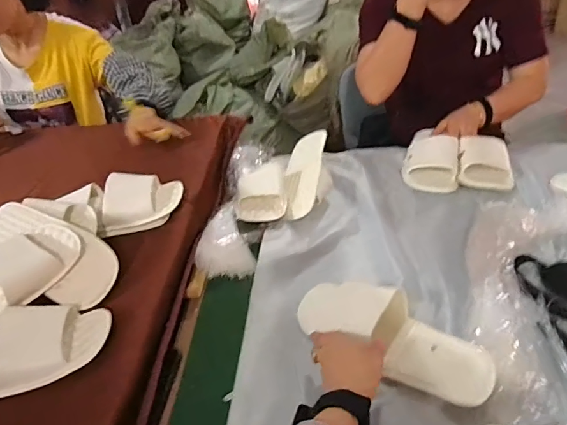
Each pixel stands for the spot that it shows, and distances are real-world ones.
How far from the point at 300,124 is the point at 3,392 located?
185.7 centimetres

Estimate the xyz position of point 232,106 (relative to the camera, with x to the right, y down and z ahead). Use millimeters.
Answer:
(-253, -522, 2196)

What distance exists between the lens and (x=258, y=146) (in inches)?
44.06

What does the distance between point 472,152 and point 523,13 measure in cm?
40.5

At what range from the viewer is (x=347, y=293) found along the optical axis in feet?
2.018

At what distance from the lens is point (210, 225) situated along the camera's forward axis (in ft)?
2.697

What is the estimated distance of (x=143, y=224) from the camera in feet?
2.248

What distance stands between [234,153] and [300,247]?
0.343 meters

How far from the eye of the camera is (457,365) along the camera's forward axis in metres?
0.557

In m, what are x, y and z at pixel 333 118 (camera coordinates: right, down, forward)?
(0.235, -0.435, 2.075)

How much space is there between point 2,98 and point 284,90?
132.8 centimetres

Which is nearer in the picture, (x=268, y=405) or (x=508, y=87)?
(x=268, y=405)

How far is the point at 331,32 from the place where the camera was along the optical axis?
2213 mm

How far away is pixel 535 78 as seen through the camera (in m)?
1.111

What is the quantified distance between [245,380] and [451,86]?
957 millimetres

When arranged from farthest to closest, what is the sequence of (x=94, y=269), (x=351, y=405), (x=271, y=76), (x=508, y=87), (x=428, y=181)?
1. (x=271, y=76)
2. (x=508, y=87)
3. (x=428, y=181)
4. (x=94, y=269)
5. (x=351, y=405)

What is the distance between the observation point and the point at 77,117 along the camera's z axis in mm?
1213

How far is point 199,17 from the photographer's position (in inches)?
100.06

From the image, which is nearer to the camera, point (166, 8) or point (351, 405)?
point (351, 405)

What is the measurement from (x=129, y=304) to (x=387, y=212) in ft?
1.659

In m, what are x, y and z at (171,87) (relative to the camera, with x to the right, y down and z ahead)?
(-0.595, -0.664, 2.361)

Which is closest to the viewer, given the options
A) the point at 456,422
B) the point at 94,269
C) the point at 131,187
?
the point at 456,422

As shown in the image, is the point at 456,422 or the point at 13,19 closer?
the point at 456,422
